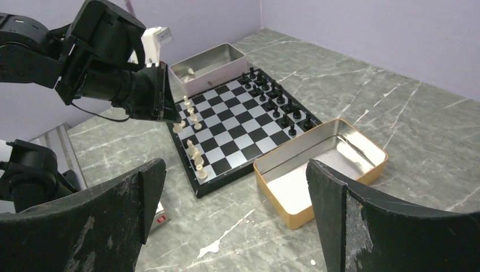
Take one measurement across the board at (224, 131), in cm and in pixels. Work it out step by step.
Actual size ≈ 26.2 cm
Edge pixels: (179, 154), (293, 97)
Size in the image = sqrt((293 - 179)^2 + (154 - 97)^2) = 127 px
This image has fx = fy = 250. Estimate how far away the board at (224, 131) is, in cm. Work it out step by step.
Distance = focal length * actual size / size in the image = 250 * 26.2 / 127 = 51.6 cm
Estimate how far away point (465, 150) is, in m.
0.422
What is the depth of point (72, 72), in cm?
29.9
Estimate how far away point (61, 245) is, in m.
0.066
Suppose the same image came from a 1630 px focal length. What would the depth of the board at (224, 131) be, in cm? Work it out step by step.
Distance = focal length * actual size / size in the image = 1630 * 26.2 / 127 = 336.3 cm
